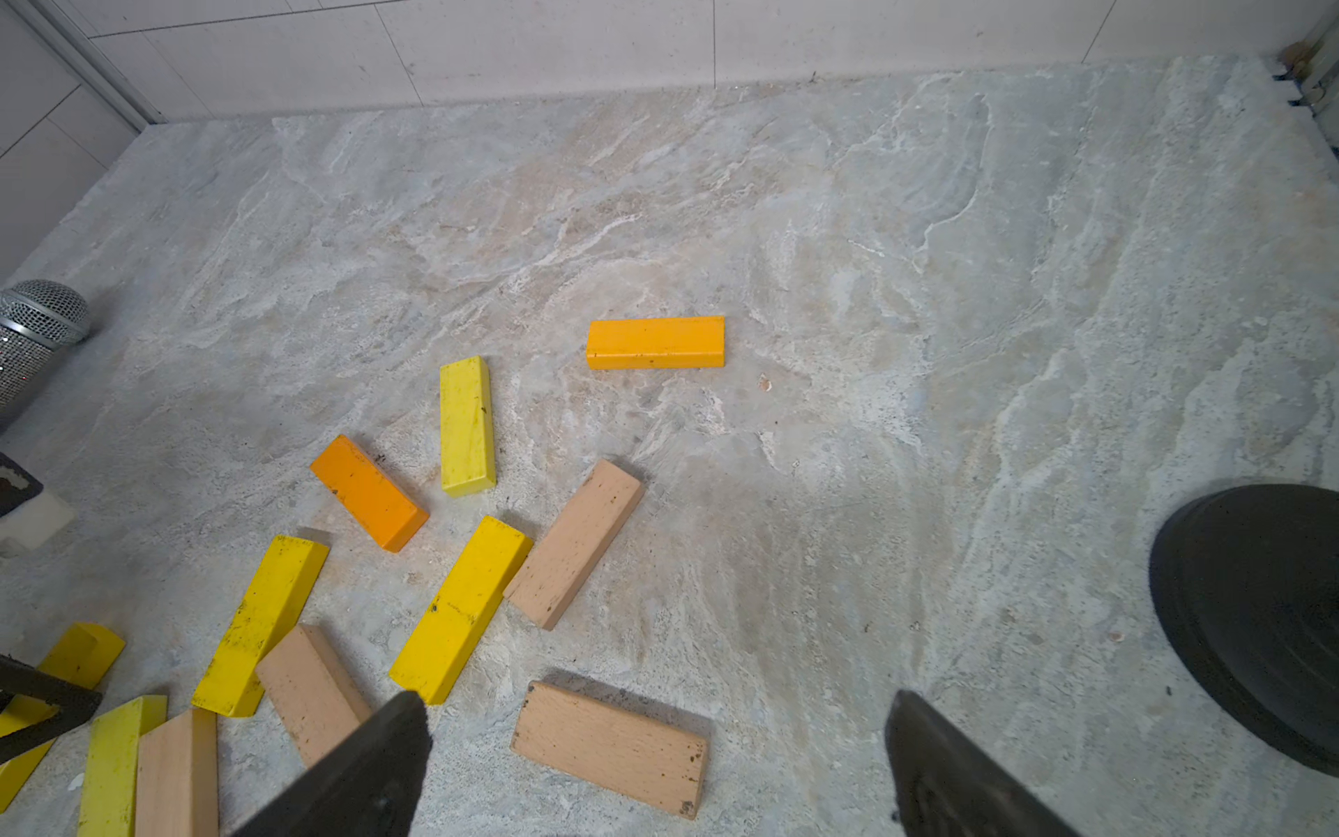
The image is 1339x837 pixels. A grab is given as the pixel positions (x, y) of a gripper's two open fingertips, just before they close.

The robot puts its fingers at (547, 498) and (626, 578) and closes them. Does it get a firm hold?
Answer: Yes

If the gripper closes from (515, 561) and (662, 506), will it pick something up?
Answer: No

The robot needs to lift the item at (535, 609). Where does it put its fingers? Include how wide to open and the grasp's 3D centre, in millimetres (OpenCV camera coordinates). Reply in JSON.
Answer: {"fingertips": [[541, 501], [624, 586]], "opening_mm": 71, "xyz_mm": [-39, 53, 270]}

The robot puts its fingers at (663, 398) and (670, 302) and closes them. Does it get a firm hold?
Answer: Yes

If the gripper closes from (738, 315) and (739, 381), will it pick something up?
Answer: No

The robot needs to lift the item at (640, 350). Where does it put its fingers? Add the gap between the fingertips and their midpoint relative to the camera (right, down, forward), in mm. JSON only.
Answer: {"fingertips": [[649, 308], [667, 393]], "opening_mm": 70, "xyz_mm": [6, -59, 320]}

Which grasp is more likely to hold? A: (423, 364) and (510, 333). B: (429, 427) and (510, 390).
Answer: B

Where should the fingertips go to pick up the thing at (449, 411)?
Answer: [[433, 437], [508, 415]]

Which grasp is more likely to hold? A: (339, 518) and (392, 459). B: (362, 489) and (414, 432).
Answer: A

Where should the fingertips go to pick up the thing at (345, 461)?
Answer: [[340, 526], [402, 461]]

